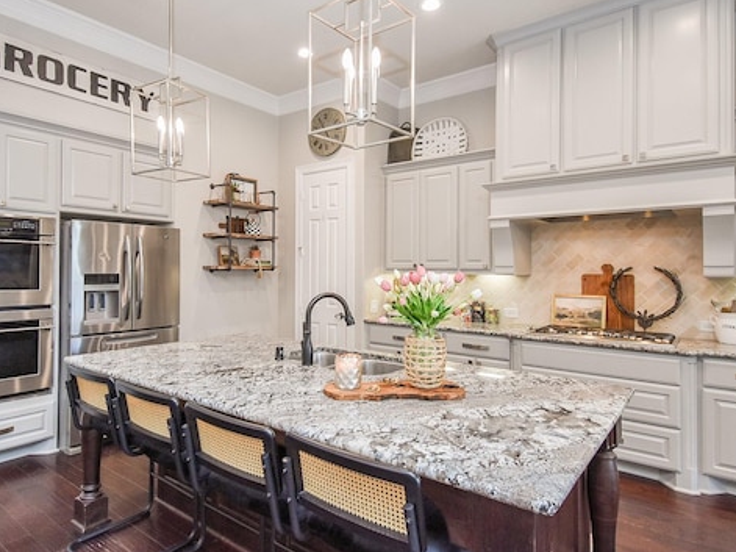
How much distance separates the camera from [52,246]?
129 inches

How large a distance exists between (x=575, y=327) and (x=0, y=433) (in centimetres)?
406

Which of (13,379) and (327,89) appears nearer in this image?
(13,379)

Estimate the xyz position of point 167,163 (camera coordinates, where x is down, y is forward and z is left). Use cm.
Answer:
(-57, 243, 102)

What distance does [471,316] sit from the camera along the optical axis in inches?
168

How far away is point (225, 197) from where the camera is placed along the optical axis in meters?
4.41

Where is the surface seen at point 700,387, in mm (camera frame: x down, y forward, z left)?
(656, 2863, -1963)

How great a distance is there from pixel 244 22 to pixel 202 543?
3.35 metres

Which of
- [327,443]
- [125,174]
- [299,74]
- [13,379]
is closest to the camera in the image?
[327,443]

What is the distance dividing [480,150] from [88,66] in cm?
308

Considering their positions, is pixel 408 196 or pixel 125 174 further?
pixel 408 196

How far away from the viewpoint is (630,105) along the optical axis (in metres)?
3.14

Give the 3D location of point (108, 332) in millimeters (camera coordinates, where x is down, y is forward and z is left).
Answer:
(420, 3531, 1933)

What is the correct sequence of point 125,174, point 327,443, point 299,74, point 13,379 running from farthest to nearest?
point 299,74
point 125,174
point 13,379
point 327,443

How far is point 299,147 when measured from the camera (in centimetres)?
485

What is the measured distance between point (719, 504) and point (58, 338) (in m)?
4.31

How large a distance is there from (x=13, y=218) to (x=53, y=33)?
137 cm

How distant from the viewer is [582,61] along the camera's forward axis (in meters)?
3.32

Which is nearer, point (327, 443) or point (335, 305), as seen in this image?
point (327, 443)

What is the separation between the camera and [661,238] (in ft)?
11.4

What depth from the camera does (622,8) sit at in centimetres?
316

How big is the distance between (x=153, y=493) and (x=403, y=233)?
9.36 feet

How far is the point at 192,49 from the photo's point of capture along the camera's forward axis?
390 centimetres
